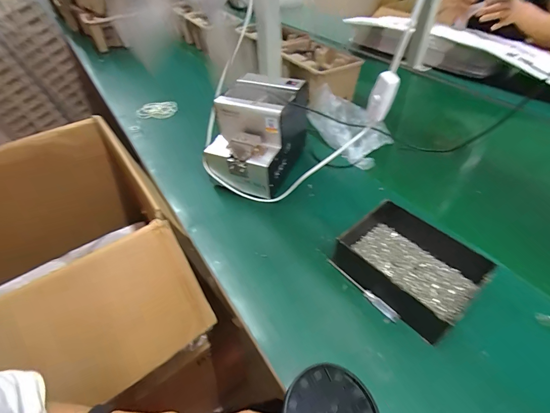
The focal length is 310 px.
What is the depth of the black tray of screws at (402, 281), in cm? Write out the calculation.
Edge pixels: (350, 228), (465, 310)
Actual size ≈ 19.5 cm
Size in the image = sqrt((465 - 350)^2 + (310 - 228)^2) = 141 px
Distance from the camera = focal length * actual size / size in the image = 310 * 19.5 / 141 = 42.9 cm
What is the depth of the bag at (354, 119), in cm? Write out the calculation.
Edge pixels: (316, 90), (392, 143)
Actual size ≈ 18.8 cm
Size in the image = sqrt((392 - 316)^2 + (143 - 90)^2) = 93 px
Distance from the camera = focal length * actual size / size in the image = 310 * 18.8 / 93 = 62.7 cm
